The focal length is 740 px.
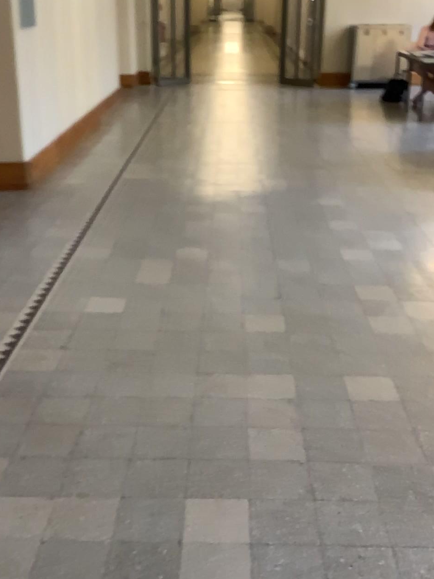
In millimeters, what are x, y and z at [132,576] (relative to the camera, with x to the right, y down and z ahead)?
(-229, 772, 2068)

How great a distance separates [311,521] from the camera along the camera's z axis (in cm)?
227

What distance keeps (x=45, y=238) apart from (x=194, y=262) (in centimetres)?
103

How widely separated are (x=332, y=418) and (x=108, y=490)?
34.9 inches

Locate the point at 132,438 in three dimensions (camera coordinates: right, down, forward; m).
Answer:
(-0.30, 0.53, 2.67)

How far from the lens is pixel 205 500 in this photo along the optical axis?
92.9 inches

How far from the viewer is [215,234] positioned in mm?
4721

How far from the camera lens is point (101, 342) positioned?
3372 millimetres

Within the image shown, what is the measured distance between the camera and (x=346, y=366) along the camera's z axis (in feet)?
10.4

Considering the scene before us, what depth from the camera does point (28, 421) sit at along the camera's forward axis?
276 cm

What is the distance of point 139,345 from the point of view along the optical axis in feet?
11.0

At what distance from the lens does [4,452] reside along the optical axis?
258 cm

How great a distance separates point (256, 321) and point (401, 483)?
4.26ft

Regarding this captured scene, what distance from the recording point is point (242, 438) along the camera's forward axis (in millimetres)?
2677

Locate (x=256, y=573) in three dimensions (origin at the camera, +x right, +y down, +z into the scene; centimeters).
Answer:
(11, 77, 208)
